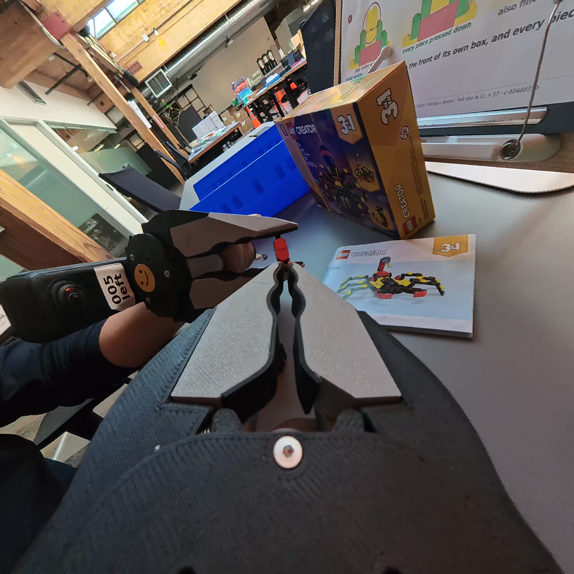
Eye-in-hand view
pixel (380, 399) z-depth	6.4 centimeters
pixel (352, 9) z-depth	27.1 centimeters
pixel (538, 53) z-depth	15.0 centimeters
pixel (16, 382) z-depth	30.9 centimeters
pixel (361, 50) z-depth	27.6 centimeters
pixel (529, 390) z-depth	13.3 centimeters
